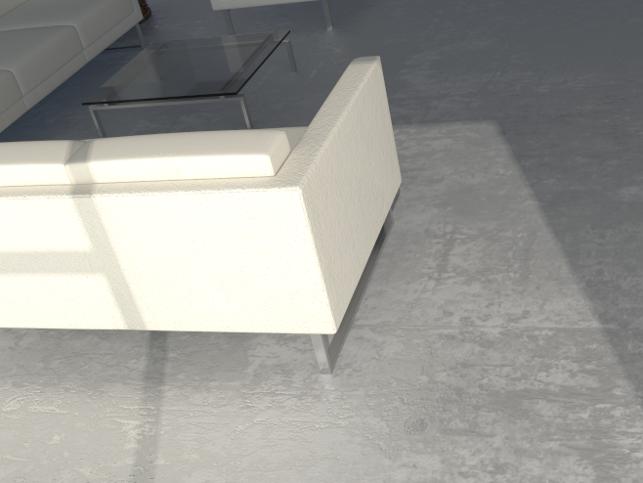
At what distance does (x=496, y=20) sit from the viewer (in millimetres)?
4418

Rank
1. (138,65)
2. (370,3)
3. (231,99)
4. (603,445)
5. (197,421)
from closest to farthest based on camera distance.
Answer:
(603,445)
(197,421)
(231,99)
(138,65)
(370,3)

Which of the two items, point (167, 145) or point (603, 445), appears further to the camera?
point (167, 145)

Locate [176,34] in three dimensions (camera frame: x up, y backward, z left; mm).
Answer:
(1226, -5288, 858)

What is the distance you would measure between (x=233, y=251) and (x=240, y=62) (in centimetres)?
207

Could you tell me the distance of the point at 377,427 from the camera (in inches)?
84.2

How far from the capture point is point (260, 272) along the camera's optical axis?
2192mm

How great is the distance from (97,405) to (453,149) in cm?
165

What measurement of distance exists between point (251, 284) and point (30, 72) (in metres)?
2.46

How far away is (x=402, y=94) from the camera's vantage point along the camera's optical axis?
3.87m

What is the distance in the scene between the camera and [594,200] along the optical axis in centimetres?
281

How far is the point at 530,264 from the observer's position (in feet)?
8.48

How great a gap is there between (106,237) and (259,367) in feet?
1.81

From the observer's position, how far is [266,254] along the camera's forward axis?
216 cm

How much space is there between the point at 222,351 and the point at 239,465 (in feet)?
1.57

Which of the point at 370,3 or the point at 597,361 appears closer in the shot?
the point at 597,361

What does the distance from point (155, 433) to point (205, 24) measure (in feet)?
11.6

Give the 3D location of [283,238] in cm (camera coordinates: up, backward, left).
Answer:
(1, -211, 9)

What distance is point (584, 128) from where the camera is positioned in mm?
3244

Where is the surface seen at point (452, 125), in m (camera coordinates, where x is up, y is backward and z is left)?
(0.47, -3.50, -0.53)

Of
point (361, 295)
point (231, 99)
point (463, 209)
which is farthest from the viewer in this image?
point (231, 99)

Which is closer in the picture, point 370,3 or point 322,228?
point 322,228

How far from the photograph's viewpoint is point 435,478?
6.42ft
